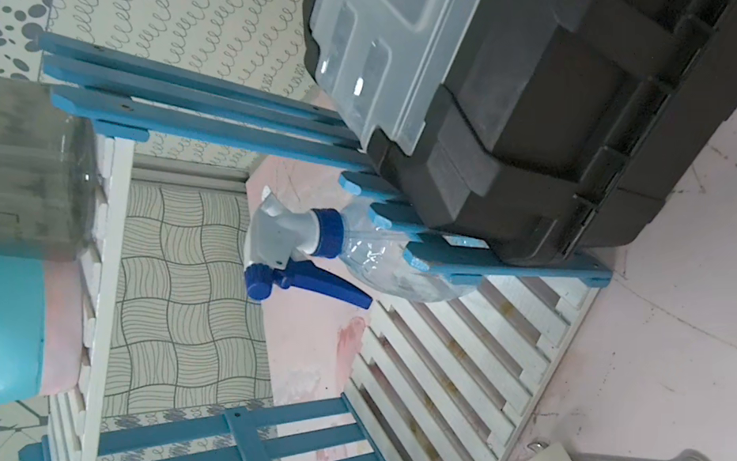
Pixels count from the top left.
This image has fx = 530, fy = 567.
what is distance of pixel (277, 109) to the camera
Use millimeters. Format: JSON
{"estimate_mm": 383}
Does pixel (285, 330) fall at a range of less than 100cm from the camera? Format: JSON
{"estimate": true}
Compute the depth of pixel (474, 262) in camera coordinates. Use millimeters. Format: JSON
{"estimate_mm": 275}
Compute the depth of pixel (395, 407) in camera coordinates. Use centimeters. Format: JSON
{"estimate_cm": 51.8}
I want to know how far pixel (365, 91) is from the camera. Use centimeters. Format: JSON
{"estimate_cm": 27.8}
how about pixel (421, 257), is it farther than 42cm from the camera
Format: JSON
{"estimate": false}
